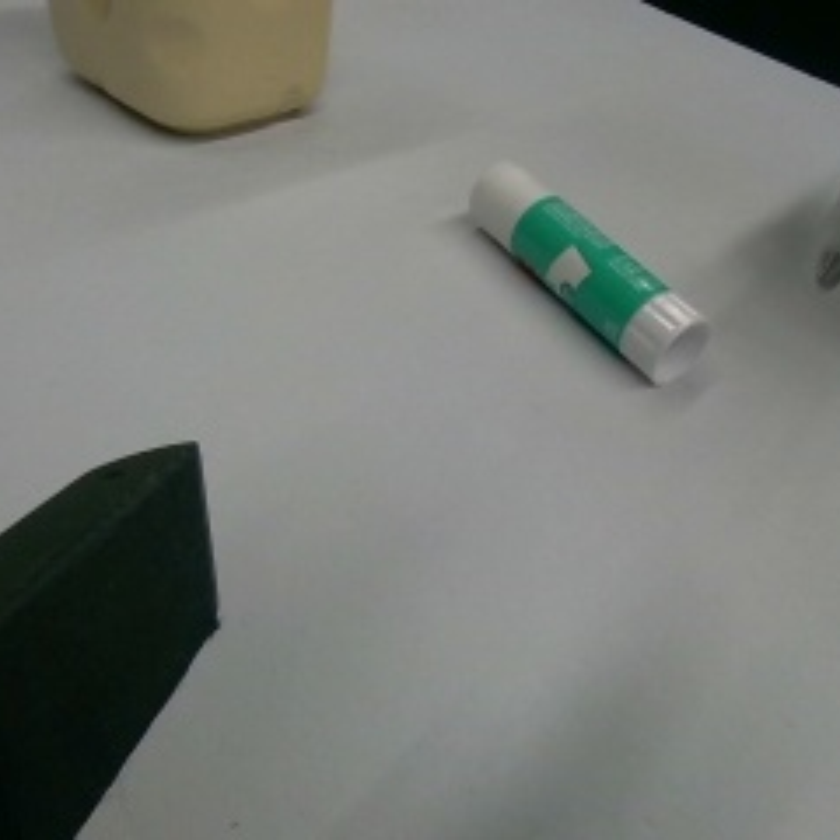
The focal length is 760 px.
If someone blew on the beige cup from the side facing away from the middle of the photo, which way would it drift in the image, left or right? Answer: Right.
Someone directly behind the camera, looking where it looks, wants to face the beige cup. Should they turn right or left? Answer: Left.
